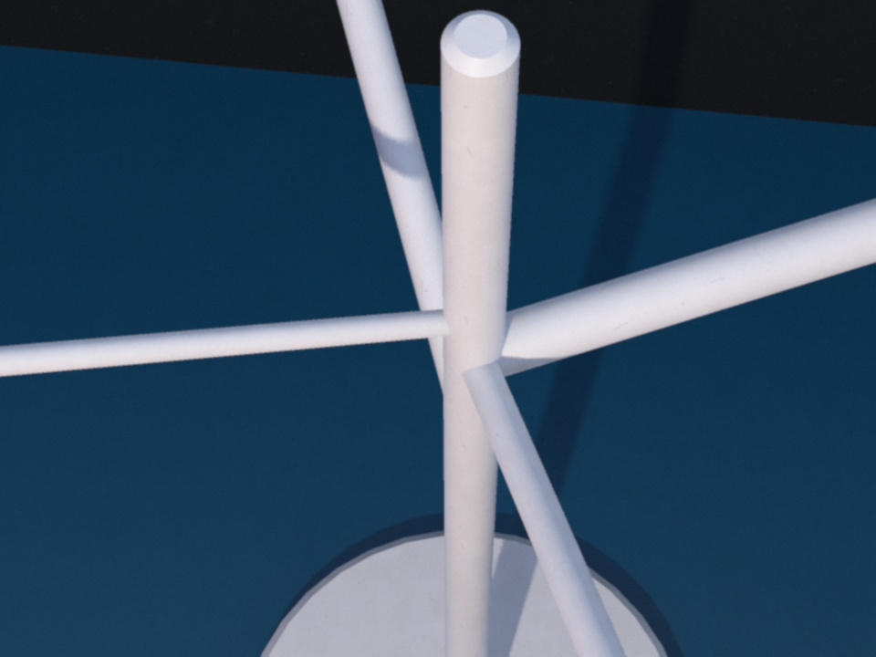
pixel 537,463 range from camera = 0.393 meters.
pixel 352,637 range from camera = 0.707 meters.
pixel 121,29 range from camera = 0.805 meters.
pixel 773,259 range from camera = 0.419 meters.
pixel 354,596 range from camera = 0.713 meters.
pixel 536,567 range from camera = 0.717 meters.
pixel 505,580 range from camera = 0.715 meters.
direct distance pixel 352,637–pixel 354,596 = 0.014 meters.
